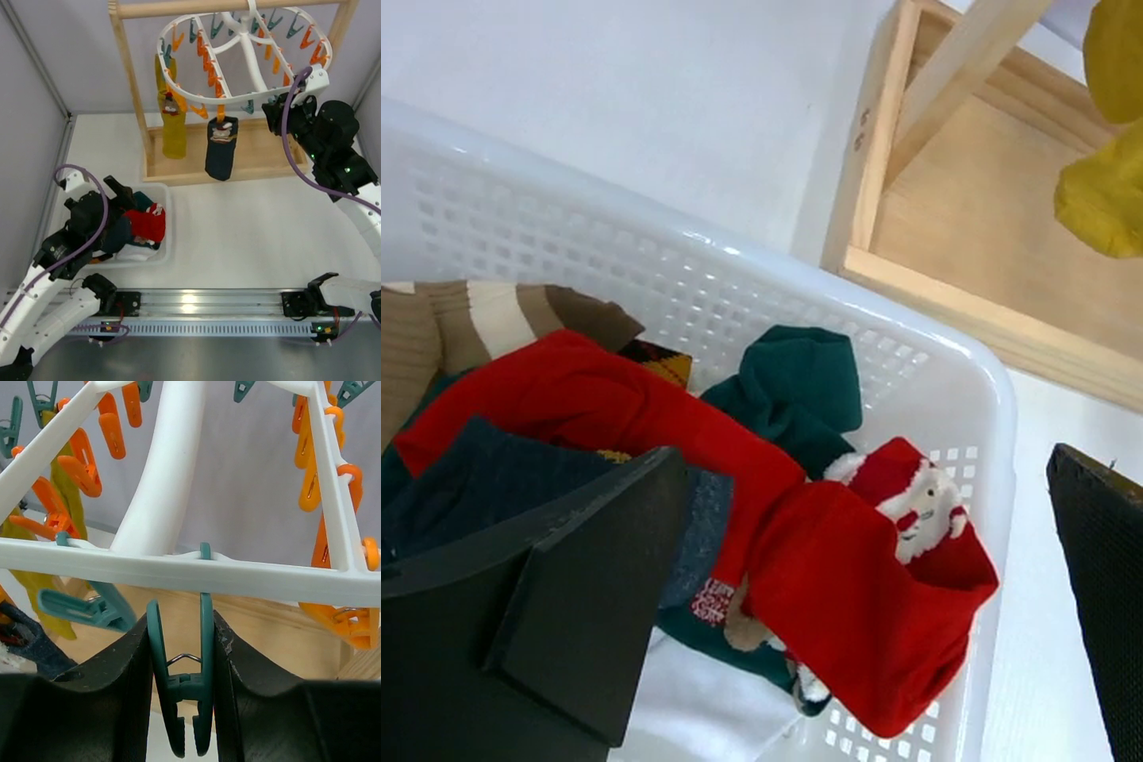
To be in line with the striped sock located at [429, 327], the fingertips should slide 19 cm left.
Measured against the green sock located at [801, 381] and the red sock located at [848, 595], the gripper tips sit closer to the red sock.
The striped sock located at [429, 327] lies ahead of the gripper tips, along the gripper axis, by 11 cm.
